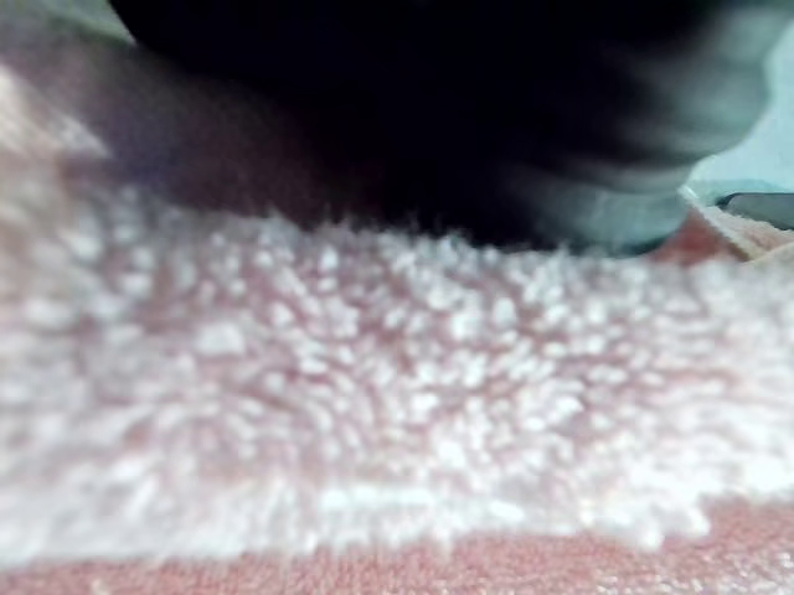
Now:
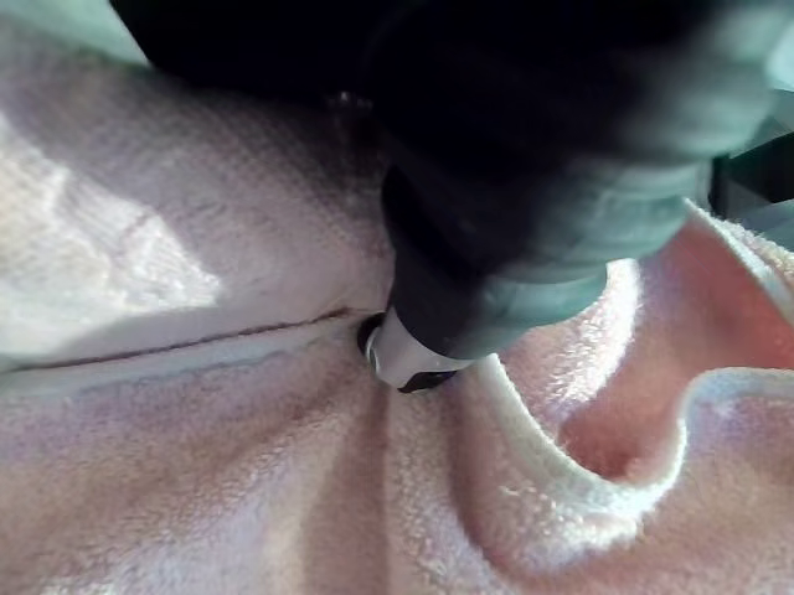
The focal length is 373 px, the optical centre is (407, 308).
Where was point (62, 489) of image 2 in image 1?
out of view
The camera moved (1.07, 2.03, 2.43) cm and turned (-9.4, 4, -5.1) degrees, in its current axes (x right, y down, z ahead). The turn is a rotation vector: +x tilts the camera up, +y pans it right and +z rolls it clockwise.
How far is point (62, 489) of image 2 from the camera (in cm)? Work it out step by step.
Match in image 1: out of view, so can't triangulate
Estimated depth ≈ 9.3 cm
